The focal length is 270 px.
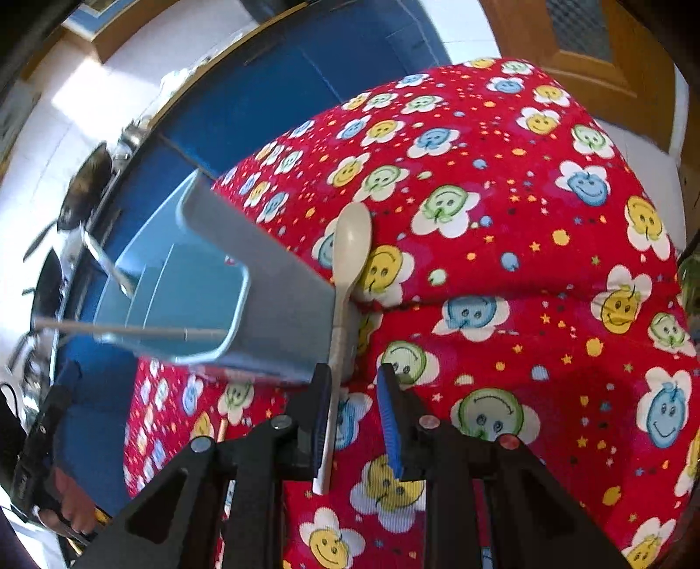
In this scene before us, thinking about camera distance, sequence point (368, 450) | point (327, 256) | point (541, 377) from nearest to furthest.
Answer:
point (541, 377)
point (368, 450)
point (327, 256)

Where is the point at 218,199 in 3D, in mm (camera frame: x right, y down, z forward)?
(-48, -38, 84)

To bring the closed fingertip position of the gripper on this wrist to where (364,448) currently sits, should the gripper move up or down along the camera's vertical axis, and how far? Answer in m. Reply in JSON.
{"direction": "down", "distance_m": 0.030}

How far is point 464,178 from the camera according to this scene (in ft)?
0.451

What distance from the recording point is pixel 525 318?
0.356 feet

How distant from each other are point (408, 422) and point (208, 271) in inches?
5.07

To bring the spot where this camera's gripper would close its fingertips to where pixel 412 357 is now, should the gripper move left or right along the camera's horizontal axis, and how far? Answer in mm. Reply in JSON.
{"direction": "right", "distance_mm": 30}

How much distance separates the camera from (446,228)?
0.436ft

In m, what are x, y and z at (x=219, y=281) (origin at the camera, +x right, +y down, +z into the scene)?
(-0.077, -0.013, 0.144)

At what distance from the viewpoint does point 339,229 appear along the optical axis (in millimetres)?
169

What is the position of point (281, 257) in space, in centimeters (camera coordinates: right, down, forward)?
(-3.0, -2.0, 11.2)

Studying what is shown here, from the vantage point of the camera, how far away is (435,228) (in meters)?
0.137

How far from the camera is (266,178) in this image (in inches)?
11.30

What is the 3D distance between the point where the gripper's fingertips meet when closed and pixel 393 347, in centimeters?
2.8

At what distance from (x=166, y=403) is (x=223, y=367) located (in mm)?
208

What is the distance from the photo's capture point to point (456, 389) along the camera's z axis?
104 millimetres

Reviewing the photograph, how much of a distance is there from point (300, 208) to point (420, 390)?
6.81 inches

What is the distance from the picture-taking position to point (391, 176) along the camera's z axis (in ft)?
0.556

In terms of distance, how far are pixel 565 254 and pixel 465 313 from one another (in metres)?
0.060

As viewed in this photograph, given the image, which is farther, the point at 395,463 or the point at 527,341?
the point at 527,341

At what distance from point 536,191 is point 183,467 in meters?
0.189

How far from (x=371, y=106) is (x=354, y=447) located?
0.302 m

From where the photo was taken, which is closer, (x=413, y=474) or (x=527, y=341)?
(x=413, y=474)

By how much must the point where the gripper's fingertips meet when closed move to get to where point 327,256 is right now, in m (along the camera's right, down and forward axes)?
(-0.016, -0.067, 0.043)

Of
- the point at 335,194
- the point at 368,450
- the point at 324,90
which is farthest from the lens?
the point at 324,90

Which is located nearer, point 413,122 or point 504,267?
point 504,267

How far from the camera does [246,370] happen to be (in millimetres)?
106
